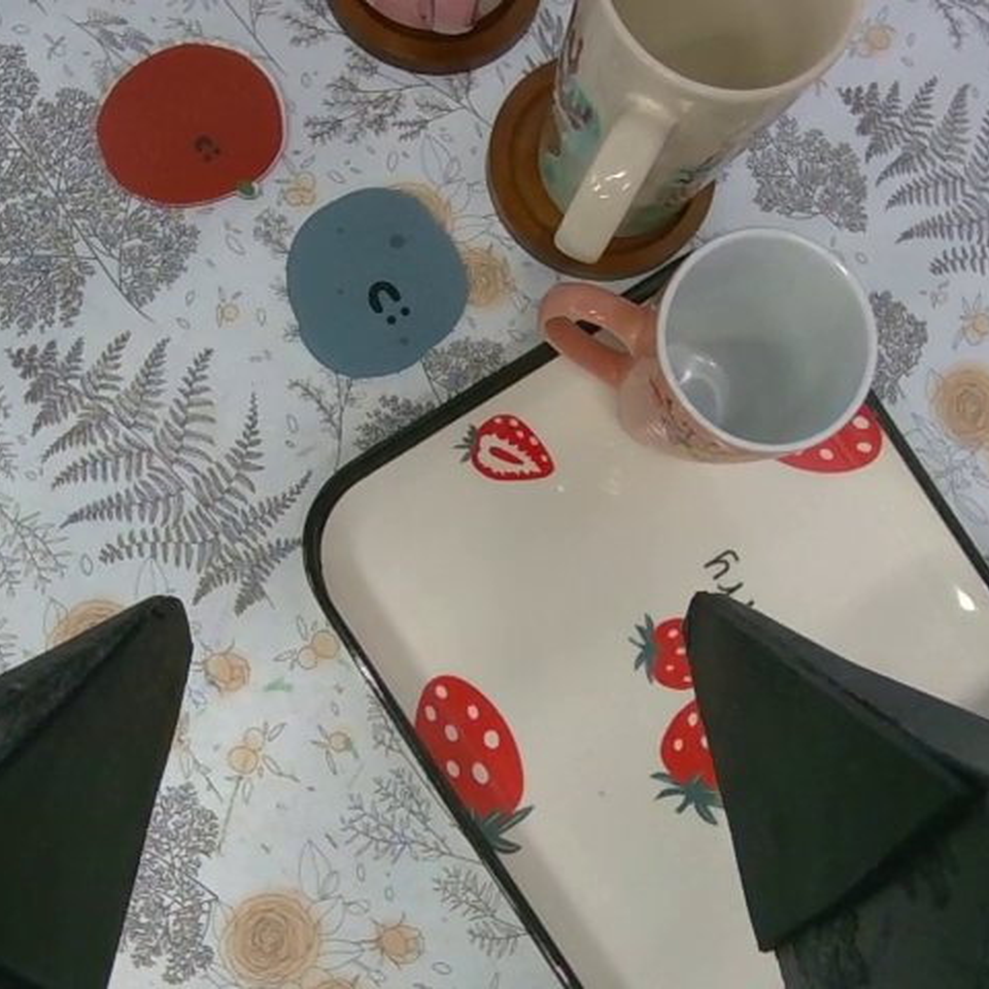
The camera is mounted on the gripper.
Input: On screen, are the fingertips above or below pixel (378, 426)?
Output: below
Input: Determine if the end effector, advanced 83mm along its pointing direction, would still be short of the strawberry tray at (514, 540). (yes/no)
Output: yes
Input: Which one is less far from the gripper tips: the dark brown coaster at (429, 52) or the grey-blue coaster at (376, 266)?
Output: the grey-blue coaster
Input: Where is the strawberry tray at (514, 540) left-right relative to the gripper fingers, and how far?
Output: right by 34mm
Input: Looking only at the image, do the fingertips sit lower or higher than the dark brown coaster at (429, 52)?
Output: lower
